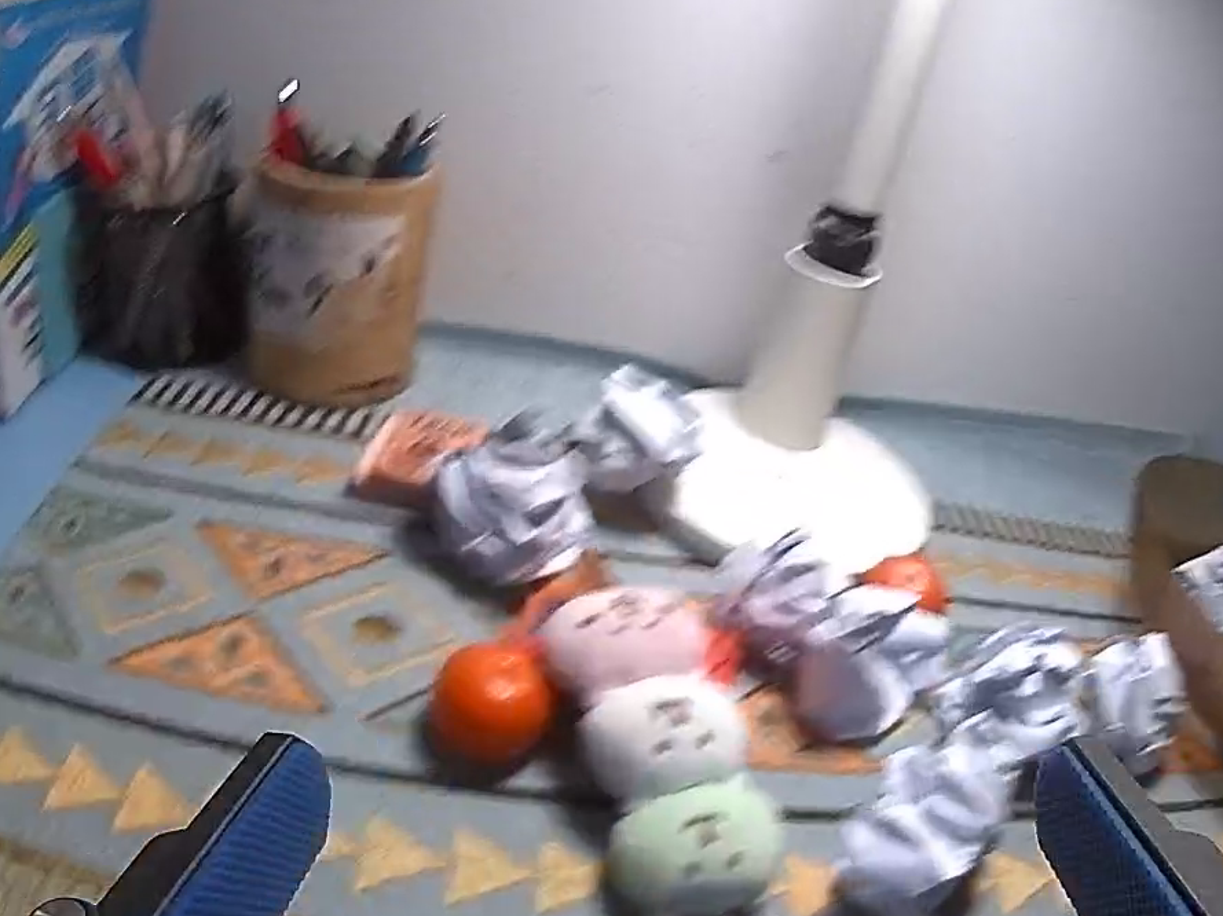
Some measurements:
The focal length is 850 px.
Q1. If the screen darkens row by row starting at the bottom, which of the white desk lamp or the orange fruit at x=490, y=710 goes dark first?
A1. the orange fruit

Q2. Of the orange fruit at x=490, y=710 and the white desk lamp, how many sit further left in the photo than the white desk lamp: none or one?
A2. one

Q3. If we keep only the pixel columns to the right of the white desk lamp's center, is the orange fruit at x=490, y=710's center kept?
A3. no

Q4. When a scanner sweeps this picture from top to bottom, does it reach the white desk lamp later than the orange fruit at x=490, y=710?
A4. no

